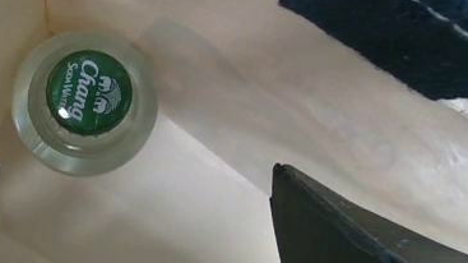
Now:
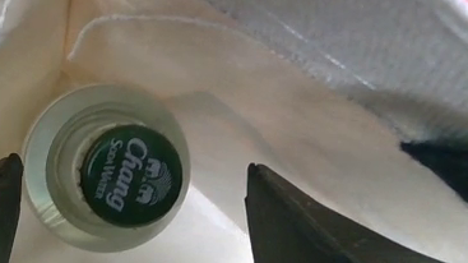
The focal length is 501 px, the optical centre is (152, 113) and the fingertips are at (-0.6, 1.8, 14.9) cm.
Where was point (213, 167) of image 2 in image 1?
[191, 106]
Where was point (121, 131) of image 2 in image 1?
[76, 55]
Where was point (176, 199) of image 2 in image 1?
[129, 109]
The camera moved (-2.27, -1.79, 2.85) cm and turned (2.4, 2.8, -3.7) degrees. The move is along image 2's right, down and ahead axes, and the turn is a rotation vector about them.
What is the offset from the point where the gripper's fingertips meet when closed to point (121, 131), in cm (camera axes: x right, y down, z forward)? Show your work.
Match in image 1: (76, 55)
Lens distortion: small
Without the rotation = (76, 55) rotated by (-2.4, -2.8, 3.7) degrees = (54, 70)
Parallax in x = 54 - 121 = -67 px
Pixels from centre = 54 - 152 = -98 px
Depth = (focal length * move right - pixels from centre * move ahead) / parallax = (501 * (-2.27) - (-98) * 2.85) / (-67) = (-1137.27 - (-279.3)) / (-67) = -857.97 / (-67) = 12.8 cm
Right of the camera = (x - centre x) * depth / focal length = (121 - 152) * 12.8 / 501 = -0.8 cm
Down from the camera = (y - centre y) * depth / focal length = (131 - 113) * 12.8 / 501 = 0.5 cm
From the fingertips = (right, down, depth) - fingertips = (-0.8, 0.5, 12.8) - (-0.6, 1.8, 14.9) = (-0.2, -1.3, -2.1) cm
Would closing now pinch that exact spot? no
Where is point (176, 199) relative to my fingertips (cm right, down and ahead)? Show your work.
Match in image 1: (129, 109)
Lens distortion: small
Without the rotation = (129, 109) rotated by (-2.4, -2.8, 3.7) degrees = (104, 128)
Parallax in x = 104 - 176 = -72 px
Pixels from centre = 104 - 152 = -48 px
Depth = (focal length * move right - pixels from centre * move ahead) / parallax = (501 * (-2.27) - (-48) * 2.85) / (-72) = (-1137.27 - (-136.8)) / (-72) = -1000.47 / (-72) = 13.9 cm
Right of the camera = (x - centre x) * depth / focal length = (176 - 152) * 13.9 / 501 = 0.7 cm
Down from the camera = (y - centre y) * depth / focal length = (199 - 113) * 13.9 / 501 = 2.4 cm
From the fingertips = (right, down, depth) - fingertips = (0.7, 2.4, 13.9) - (-0.6, 1.8, 14.9) = (1.3, 0.6, -1.0) cm
Would closing now pinch that exact spot? yes
